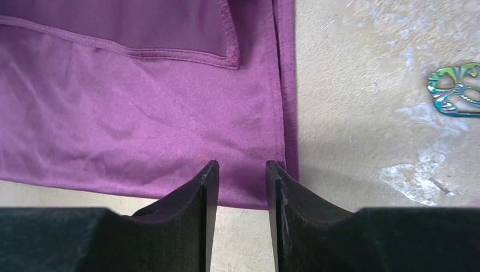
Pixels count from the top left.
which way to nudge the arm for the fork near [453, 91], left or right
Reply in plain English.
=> With the gripper as reference, the fork near [453, 91] sits to the right.
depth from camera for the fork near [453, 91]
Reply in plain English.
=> The image puts the fork near [453, 91] at a depth of 4.6 in.
